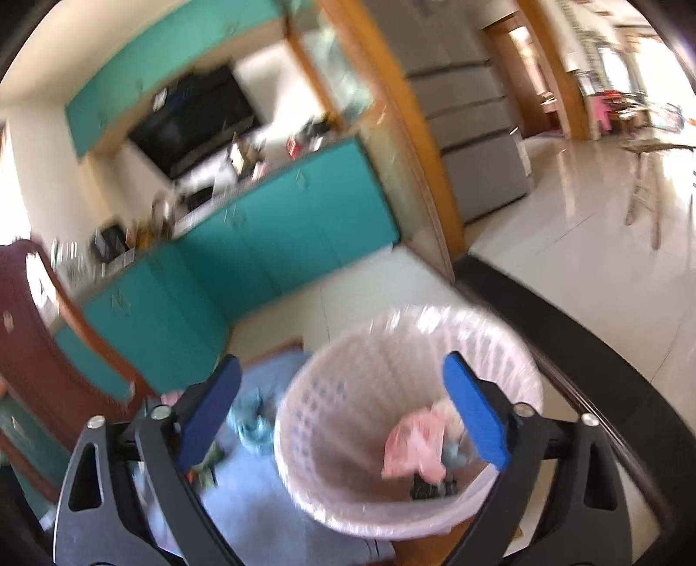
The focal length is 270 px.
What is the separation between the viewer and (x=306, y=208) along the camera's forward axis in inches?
58.54

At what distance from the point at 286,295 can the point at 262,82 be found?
159.2cm

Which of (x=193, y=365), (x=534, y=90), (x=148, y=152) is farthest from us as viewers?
(x=534, y=90)

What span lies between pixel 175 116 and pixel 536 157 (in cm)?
330.9

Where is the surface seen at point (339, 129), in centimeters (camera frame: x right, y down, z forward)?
(-3.5, -106.5, 165.8)

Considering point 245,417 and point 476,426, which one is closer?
point 476,426

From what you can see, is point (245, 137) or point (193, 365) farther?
point (245, 137)

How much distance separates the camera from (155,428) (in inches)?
2.28

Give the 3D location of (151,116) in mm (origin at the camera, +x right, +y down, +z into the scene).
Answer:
(-1292, -1109, 1178)

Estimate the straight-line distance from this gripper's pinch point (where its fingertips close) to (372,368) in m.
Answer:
0.258

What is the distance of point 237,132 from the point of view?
1.576 m

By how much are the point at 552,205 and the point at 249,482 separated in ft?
6.227

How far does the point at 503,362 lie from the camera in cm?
24.1

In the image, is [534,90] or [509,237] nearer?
[509,237]

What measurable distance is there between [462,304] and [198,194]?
163.3cm

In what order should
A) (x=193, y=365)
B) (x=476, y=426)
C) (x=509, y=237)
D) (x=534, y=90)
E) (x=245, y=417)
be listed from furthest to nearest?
(x=534, y=90) → (x=509, y=237) → (x=193, y=365) → (x=245, y=417) → (x=476, y=426)

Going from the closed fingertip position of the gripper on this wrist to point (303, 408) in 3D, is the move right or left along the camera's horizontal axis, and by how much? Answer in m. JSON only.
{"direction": "left", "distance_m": 0.050}

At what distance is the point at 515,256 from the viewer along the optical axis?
1.078 m

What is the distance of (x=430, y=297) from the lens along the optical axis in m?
1.132

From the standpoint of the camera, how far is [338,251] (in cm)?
162.6

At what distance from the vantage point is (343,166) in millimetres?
1425

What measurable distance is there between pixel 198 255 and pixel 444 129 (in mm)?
1630

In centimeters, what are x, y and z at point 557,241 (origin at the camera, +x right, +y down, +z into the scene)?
(104.3, -20.1, 99.1)

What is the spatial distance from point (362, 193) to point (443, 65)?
964 mm

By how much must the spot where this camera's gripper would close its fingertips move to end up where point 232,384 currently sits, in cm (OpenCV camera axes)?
(-4.9, 0.7, -2.7)

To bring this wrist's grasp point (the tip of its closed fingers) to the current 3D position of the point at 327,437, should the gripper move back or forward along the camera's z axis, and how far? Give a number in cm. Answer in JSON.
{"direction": "forward", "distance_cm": 15.7}

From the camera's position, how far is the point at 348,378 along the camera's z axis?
351 millimetres
